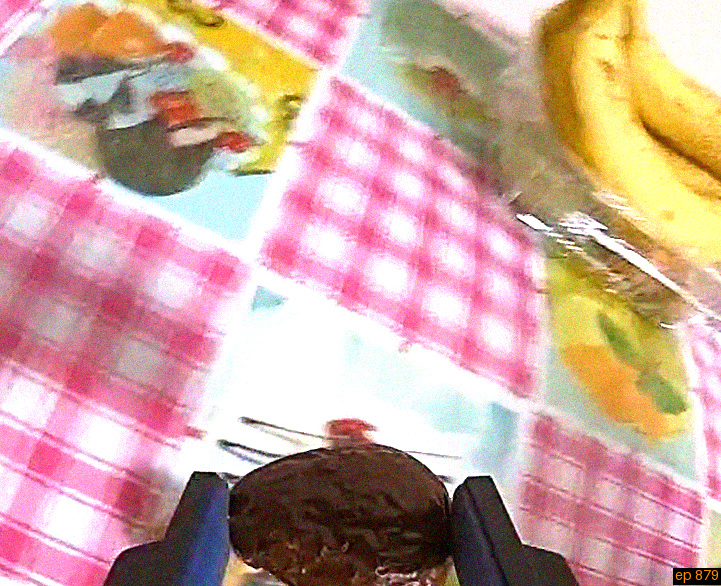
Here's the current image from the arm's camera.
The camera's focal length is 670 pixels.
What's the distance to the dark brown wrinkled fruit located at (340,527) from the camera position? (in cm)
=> 11.2
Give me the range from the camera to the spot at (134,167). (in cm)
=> 22.0
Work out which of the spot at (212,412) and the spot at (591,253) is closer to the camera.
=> spot at (212,412)
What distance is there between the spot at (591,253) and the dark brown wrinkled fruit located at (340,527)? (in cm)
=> 25.2
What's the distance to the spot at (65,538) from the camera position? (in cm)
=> 16.1
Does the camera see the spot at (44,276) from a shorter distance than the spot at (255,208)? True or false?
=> true
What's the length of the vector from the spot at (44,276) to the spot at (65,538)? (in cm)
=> 7.9
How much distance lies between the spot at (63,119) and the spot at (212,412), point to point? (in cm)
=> 11.5
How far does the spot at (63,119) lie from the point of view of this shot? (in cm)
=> 21.4
